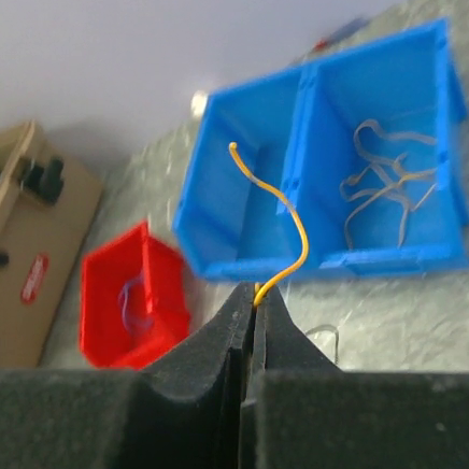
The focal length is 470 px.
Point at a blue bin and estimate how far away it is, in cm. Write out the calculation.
Position in the image: (398, 90)
Endpoints: (315, 60), (324, 278)
Apparent size = sqrt((324 - 315)^2 + (278 - 60)^2) = 218 px
True size: about 24.9 cm
Depth = focal length * true size / apparent size = 470 * 24.9 / 218 = 53.7 cm
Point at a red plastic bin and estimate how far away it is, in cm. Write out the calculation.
Position in the image: (134, 316)
Endpoints: (82, 293), (184, 296)
Apparent size = sqrt((184 - 82)^2 + (296 - 293)^2) = 102 px
True size: about 14.1 cm
Depth = focal length * true size / apparent size = 470 * 14.1 / 102 = 65.0 cm
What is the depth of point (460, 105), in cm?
50.8
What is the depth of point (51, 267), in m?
0.742
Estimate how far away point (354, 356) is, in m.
0.471
